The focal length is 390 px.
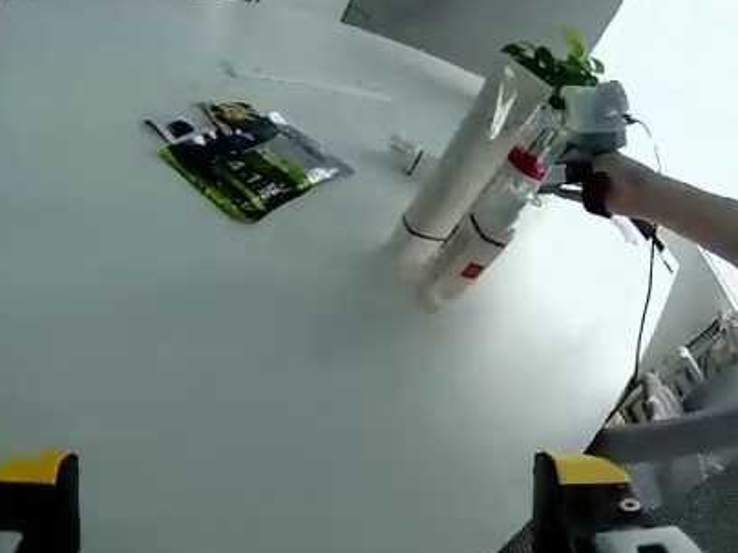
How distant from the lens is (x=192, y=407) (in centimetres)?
17.5

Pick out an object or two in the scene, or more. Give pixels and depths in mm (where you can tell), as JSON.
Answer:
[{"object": "tall white tube", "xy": [459, 161], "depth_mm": 264}, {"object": "round white table", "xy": [176, 376], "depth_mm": 181}, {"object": "green plant", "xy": [558, 62], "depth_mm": 868}, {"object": "red band", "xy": [525, 163]}, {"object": "green foil packet", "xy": [251, 161], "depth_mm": 327}]

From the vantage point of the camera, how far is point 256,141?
35.3cm

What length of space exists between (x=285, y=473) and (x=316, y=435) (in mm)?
29

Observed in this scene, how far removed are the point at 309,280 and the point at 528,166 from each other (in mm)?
191

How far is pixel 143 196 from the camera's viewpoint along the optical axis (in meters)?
0.247

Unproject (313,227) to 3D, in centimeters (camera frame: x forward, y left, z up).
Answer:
(30.8, 4.4, 4.0)

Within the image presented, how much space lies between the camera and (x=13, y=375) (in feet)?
0.427

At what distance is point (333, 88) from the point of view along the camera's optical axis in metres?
0.546

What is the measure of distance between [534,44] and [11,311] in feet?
9.751

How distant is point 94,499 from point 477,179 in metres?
0.309

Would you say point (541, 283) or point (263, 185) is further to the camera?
point (541, 283)

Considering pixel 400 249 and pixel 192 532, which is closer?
pixel 192 532

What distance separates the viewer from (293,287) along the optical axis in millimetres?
258

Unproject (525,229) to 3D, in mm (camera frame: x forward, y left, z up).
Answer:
(520, -226, 68)

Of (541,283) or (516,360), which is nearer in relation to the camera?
(516,360)

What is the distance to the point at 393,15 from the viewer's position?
292.3cm

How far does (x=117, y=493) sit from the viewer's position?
128 millimetres
